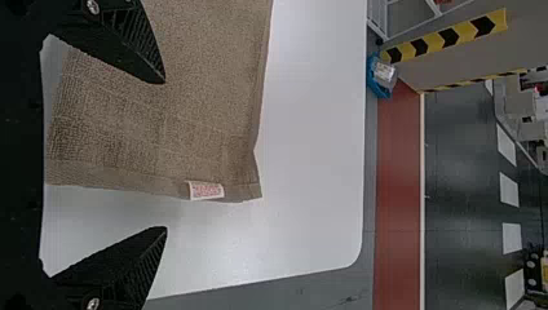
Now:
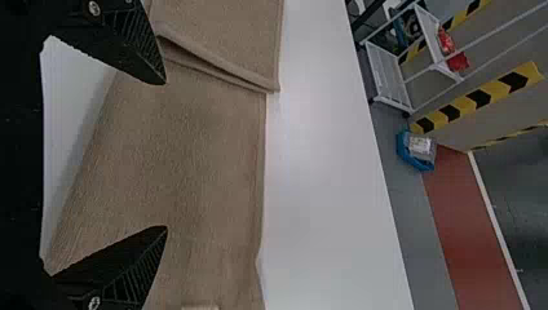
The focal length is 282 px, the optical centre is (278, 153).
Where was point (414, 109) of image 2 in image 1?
[388, 36]
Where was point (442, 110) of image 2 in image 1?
[413, 43]
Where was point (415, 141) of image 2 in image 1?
[381, 67]
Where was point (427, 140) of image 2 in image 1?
[391, 68]
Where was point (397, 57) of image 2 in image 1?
out of view
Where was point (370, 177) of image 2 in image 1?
[355, 12]
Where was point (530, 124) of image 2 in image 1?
[479, 76]
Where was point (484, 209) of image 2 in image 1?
[417, 145]
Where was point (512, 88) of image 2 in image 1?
[478, 33]
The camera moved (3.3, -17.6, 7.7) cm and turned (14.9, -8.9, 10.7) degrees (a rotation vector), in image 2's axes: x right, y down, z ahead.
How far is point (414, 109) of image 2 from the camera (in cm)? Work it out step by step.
In image 1: (388, 36)
Lens distortion: small
Without the rotation = (388, 36) rotated by (-14.9, 8.9, -10.7) degrees = (413, 88)
Shift in y = 88 - 109 = -21 px
Pixels from centre = 88 - 153 = -65 px
Depth = (focal length * move down - pixels from centre * move ahead) / shift = (282 * (-17.6) - (-65) * 7.7) / (-21) = (-4963.2 - (-500.5)) / (-21) = -4462.7 / (-21) = 212.5 cm
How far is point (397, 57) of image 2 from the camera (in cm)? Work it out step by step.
In image 1: out of view, so can't triangulate
Depth by eye ≈ 238.6 cm
